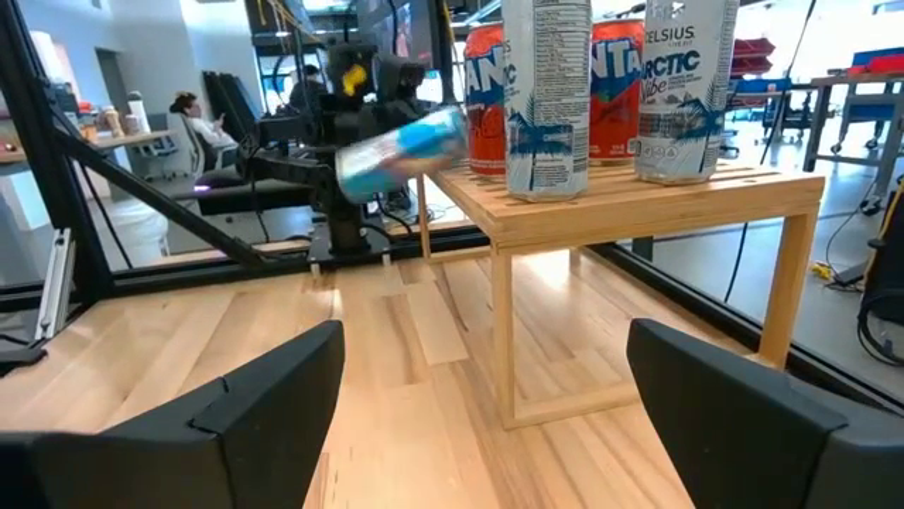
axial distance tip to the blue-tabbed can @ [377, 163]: 0.41 m
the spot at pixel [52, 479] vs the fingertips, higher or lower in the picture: lower
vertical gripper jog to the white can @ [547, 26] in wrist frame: 0.09 m up
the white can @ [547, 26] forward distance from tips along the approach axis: 0.21 m
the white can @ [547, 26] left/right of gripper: right
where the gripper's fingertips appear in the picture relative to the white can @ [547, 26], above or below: below
